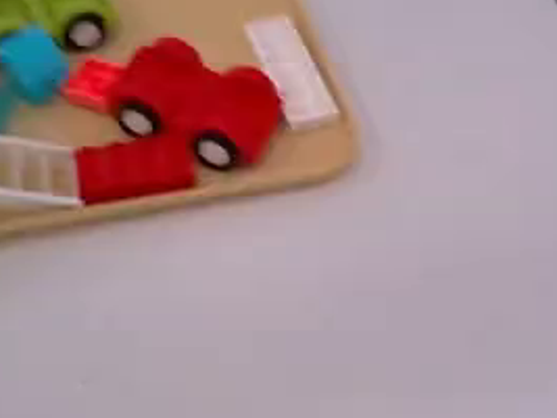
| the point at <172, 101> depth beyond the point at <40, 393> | 3.4 inches |
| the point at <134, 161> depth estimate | 17.7 inches |
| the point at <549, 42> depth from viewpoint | 22.3 inches |
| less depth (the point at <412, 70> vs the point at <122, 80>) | the point at <122, 80> |
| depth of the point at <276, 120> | 19.0 inches |
